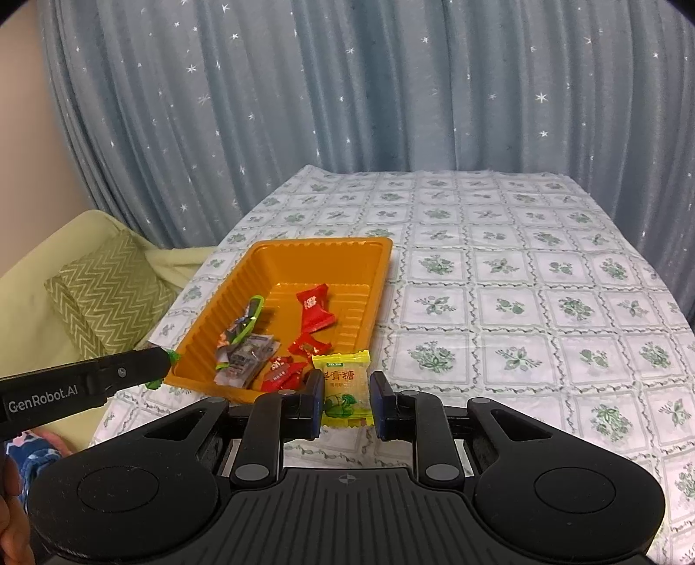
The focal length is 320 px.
does pixel column 147, row 109 sit closer to the lens than pixel column 235, row 350 does
(a) No (b) Yes
(a) No
Distance from camera: which is greater, pixel column 329, row 110 or pixel column 354, row 410?
(a) pixel column 354, row 410 (b) pixel column 329, row 110
(b) pixel column 329, row 110
In three-dimensional space, how far apart are pixel column 471, row 85 and pixel column 558, row 357?
(a) 448mm (b) 712mm
(b) 712mm
From pixel column 147, row 109, how far is pixel column 354, row 410?
(a) 1281mm (b) 566mm (c) 377mm (d) 852mm
(a) 1281mm
Need depth of pixel column 471, row 85 from the camera.
(a) 1214mm (b) 656mm (c) 191mm (d) 354mm
(b) 656mm
